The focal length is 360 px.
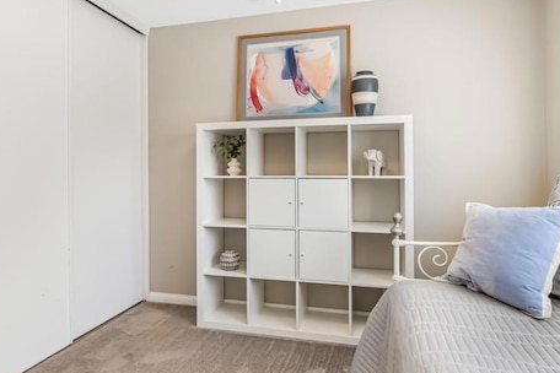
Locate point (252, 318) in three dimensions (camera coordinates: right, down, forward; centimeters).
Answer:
(-21, 96, 267)

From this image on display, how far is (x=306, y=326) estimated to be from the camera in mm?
2594

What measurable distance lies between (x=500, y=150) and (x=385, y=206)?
0.87 m

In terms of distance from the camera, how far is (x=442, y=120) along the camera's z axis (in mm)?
2695

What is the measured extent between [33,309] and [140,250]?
3.70 ft

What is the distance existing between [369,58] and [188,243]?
212 centimetres

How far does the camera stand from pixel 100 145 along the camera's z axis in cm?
264

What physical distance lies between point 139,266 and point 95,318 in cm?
62

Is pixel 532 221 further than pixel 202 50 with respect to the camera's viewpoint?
No

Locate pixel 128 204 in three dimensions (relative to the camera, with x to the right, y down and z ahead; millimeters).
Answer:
(-1296, 150, 2999)

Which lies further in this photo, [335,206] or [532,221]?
[335,206]

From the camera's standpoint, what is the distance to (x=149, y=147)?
3.16 m

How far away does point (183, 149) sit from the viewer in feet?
10.2

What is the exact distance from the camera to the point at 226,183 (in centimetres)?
306

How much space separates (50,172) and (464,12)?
3028 mm

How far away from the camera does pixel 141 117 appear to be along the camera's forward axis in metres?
3.13

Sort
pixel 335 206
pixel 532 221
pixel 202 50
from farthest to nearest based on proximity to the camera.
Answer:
pixel 202 50 → pixel 335 206 → pixel 532 221

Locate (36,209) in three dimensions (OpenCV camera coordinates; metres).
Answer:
(-1.46, 0.14, 2.08)

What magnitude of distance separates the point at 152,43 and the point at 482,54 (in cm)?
264

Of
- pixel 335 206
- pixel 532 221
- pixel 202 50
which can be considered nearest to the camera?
pixel 532 221

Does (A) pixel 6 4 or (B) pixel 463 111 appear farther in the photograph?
(B) pixel 463 111

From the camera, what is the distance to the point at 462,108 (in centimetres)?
266

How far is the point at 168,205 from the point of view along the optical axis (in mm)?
3161
